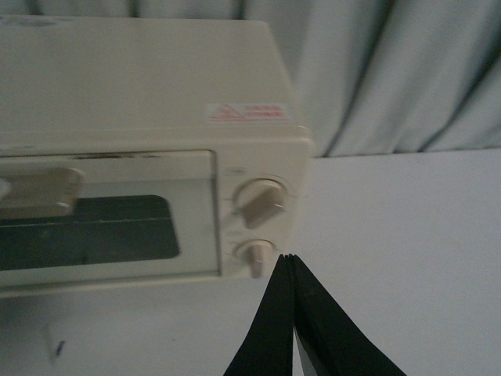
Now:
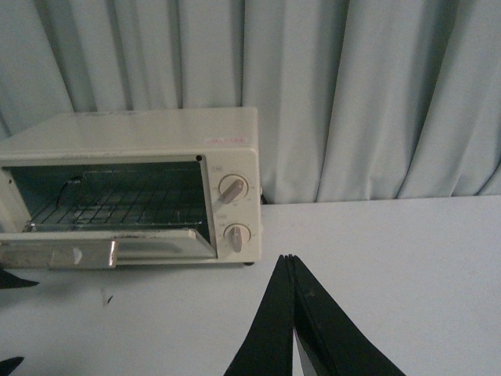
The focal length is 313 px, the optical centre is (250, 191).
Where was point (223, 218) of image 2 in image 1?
[236, 234]
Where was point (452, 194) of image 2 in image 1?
[486, 146]
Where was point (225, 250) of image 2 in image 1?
[233, 267]
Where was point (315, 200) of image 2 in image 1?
[326, 155]
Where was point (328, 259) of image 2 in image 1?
[358, 252]
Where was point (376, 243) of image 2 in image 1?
[411, 221]
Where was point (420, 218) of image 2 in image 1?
[453, 181]
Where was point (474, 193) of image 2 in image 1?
out of view
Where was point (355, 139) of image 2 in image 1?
[404, 81]
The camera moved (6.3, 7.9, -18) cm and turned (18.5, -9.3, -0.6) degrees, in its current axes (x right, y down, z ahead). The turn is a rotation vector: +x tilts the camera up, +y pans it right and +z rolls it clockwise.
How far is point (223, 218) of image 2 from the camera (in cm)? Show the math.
In image 1: (236, 234)
Lens distortion: small
With the camera's turn undone = (236, 234) rotated by (-18.5, 9.3, 0.6) degrees = (288, 347)
Disparity in y = 347 - 218 = 129 px
Pixels from centre = 347 - 191 = 156 px
Depth = (focal length * move down - pixels from centre * move ahead) / disparity = (313 * 7.9 - 156 * (-18)) / 129 = (2472.7 - (-2808)) / 129 = 5280.7 / 129 = 40.9 cm
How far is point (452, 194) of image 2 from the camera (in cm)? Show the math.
In image 1: (486, 146)
Lens distortion: small
With the camera's turn undone = (486, 146) rotated by (-18.5, 9.3, 0.6) degrees = (580, 252)
Disparity in x = 580 - 452 = 128 px
Pixels from centre = 580 - 250 = 330 px
Depth = (focal length * move right - pixels from centre * move ahead) / disparity = (313 * 6.3 - 330 * (-18)) / 128 = (1971.9 - (-5940)) / 128 = 7911.9 / 128 = 61.8 cm
